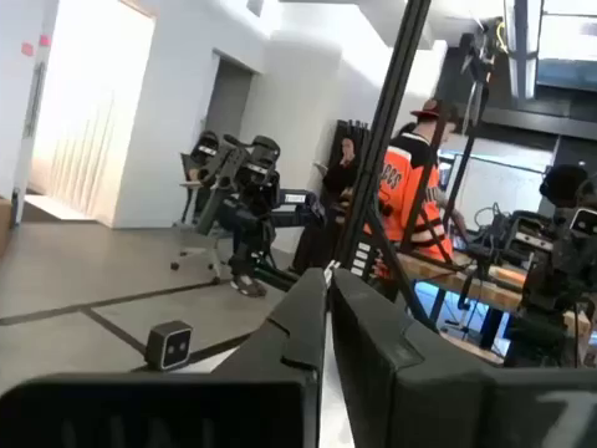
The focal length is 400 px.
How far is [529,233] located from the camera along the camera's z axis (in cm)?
61.7

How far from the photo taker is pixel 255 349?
2.57 inches

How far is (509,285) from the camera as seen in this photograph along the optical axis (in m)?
1.713

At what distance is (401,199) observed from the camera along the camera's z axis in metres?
2.090

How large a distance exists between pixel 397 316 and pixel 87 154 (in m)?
4.221

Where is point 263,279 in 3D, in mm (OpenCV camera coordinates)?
(-83, 130, 954)

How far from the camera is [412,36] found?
2.662 feet

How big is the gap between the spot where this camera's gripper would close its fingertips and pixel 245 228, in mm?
854

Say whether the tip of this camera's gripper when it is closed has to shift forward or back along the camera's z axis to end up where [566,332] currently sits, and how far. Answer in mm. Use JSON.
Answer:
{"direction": "forward", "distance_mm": 545}

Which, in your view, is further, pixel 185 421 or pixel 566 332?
pixel 566 332

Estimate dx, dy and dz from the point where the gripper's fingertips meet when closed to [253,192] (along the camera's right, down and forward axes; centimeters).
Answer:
(-11.3, -9.0, 80.9)

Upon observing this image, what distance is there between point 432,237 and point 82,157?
327.5cm

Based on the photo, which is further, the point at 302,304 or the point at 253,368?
the point at 302,304

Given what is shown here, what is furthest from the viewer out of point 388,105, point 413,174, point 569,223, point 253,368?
point 413,174

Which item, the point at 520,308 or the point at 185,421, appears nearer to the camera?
the point at 185,421

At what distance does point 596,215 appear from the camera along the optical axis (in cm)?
56.1

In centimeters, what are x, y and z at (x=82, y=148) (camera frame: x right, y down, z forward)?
(-200.9, -70.0, 374.4)

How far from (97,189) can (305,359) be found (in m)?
4.217

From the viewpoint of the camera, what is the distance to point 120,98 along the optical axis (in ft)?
12.190

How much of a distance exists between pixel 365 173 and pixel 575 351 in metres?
0.473

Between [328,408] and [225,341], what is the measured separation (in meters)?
0.184

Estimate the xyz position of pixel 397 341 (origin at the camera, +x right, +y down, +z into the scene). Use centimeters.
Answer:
(1.6, 1.9, 6.6)

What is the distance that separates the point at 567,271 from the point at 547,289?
99 millimetres

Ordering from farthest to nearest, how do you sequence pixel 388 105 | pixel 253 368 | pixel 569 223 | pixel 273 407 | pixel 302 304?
pixel 388 105 > pixel 569 223 > pixel 302 304 > pixel 253 368 > pixel 273 407

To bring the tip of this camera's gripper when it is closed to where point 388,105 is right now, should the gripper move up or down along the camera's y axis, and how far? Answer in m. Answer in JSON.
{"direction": "up", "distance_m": 0.257}

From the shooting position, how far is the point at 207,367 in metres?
0.507

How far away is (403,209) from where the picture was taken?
2.053 metres
